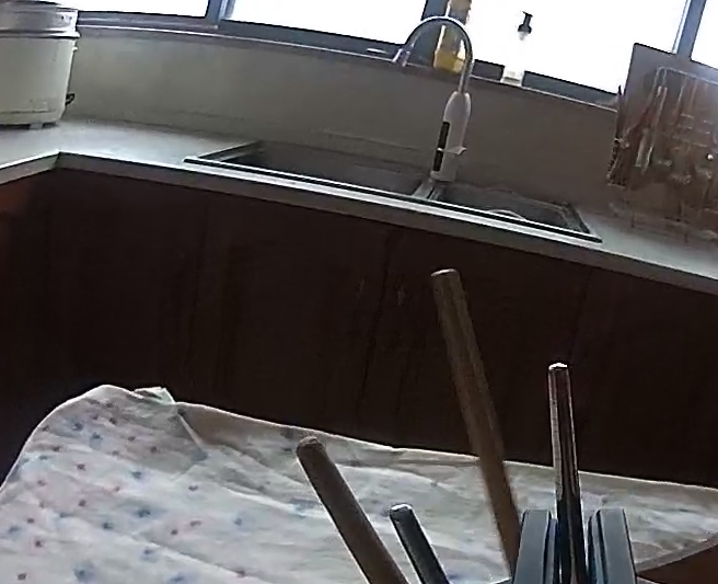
(1) Determine whether the spot at pixel <222, 327> or the spot at pixel <177, 15> is closer to the camera.
Solution: The spot at pixel <222, 327>.
(2) The spot at pixel <159, 151> and the spot at pixel <108, 36>: which is further from the camera?
Solution: The spot at pixel <108, 36>.
(3) How far off is the spot at pixel <153, 335> from whoever took this picture? Answer in feet. No need to be exact.
Solution: Approx. 4ft.
(4) Not the pixel distance, the real one: how far is the spot at pixel <690, 142> from the spot at pixel <222, 327>? Answer in feet. No need to be exact.
Solution: Approx. 4ft.
(5) the depth at the spot at pixel <690, 142>? Answer in feet. No need to be exact.
Solution: Approx. 5ft.
